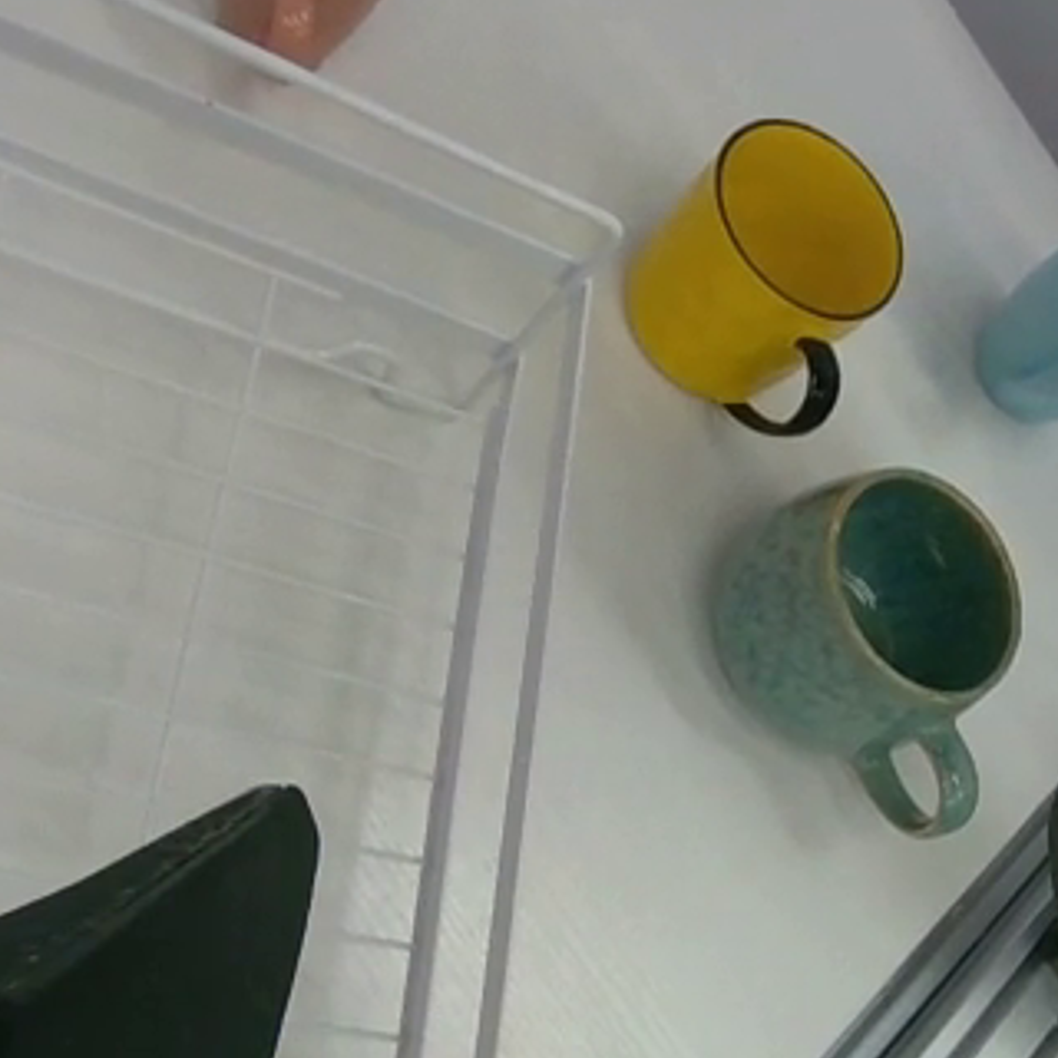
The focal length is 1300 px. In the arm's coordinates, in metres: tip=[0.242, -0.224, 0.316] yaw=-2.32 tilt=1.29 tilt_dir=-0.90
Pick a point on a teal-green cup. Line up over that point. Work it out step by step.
Teal-green cup: pixel (831, 646)
Going straight down, the gripper lands at: (217, 1032)
Error right in the picture: about 0.182 m
Error up in the picture: about 0.136 m
Picture right, in the arm's axes = (cos(yaw), sin(yaw)) = (cos(-2.32), sin(-2.32)) = (-0.681, -0.732)
Picture up, in the arm's axes = (-sin(yaw), cos(yaw)) = (0.732, -0.681)
Move = error right * picture right + error up * picture up = 0.182 * (-0.681, -0.732) + 0.136 * (0.732, -0.681) = (-0.024, -0.226) m
Goal = tip + move = (0.242, -0.224) + (-0.024, -0.226) = (0.218, -0.450) m
Length of the move = sqrt((-0.024)^2 + (-0.226)^2) = 0.227 m
Lined up already (within 0.02 m)? 0.227 >= 0.02, so no
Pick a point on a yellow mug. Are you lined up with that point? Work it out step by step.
Yellow mug: pixel (824, 259)
Going straight down, the gripper lands at: (217, 1032)
Error right in the picture: about 0.198 m
Error up in the picture: about 0.323 m
Picture right, in the arm's axes = (cos(yaw), sin(yaw)) = (cos(-2.32), sin(-2.32)) = (-0.681, -0.732)
Picture up, in the arm's axes = (-sin(yaw), cos(yaw)) = (0.732, -0.681)
Move = error right * picture right + error up * picture up = 0.198 * (-0.681, -0.732) + 0.323 * (0.732, -0.681) = (0.102, -0.365) m
Goal = tip + move = (0.242, -0.224) + (0.102, -0.365) = (0.344, -0.589) m
Length of the move = sqrt(0.102^2 + (-0.365)^2) = 0.379 m
Lined up (within 0.02 m)? 0.379 >= 0.02, so no
